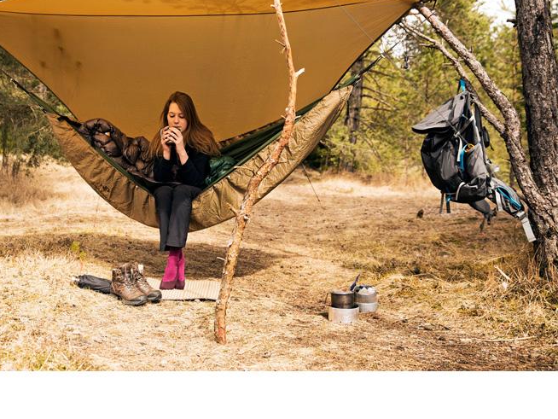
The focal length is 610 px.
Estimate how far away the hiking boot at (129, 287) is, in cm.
254.9
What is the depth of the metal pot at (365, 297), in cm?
251.2
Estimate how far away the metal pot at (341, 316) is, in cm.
235.2
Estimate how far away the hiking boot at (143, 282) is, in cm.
258.2
